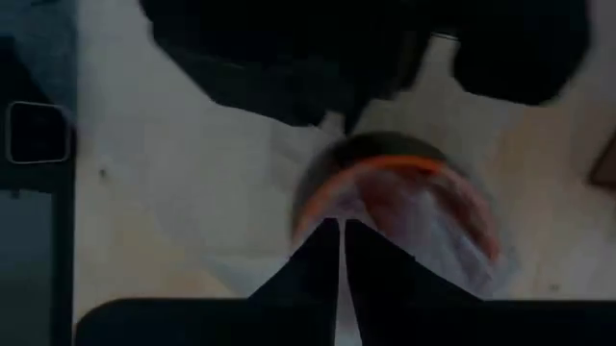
1. i need the depth for the spot at column 24, row 313
(Unit: cm)
27.7
2. closer to camera: the spot at column 95, row 294 or the spot at column 38, row 75?
spot at column 38, row 75
3. Work out how far the spot at column 95, row 294 is from the spot at column 24, row 313. (Unit: cm)
7.1
4. What distance is the spot at column 44, row 206 from the camera at? (Unit: cm)
26.2
5. I need the actual distance from the spot at column 44, row 206 to the spot at column 473, row 110, not the on-screen one. (Unit: cm)
35.4
